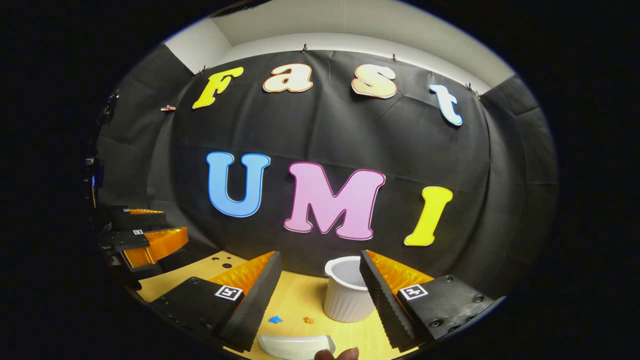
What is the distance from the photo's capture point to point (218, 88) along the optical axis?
51.2 cm

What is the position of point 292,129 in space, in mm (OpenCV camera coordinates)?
(-100, -215, 519)

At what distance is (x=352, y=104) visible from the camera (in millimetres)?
488

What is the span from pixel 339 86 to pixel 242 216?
688mm

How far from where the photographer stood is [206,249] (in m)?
0.56

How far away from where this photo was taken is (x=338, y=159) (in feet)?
1.69

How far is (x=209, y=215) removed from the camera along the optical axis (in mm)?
575

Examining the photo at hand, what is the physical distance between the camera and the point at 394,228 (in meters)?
0.53

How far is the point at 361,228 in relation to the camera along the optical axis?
1.779 feet

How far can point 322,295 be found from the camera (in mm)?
484

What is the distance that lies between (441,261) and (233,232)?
1.02 meters

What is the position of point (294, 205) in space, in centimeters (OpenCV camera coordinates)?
(-9.3, 8.5, 55.3)

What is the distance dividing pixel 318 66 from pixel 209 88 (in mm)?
541

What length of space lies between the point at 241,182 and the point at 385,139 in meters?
0.56
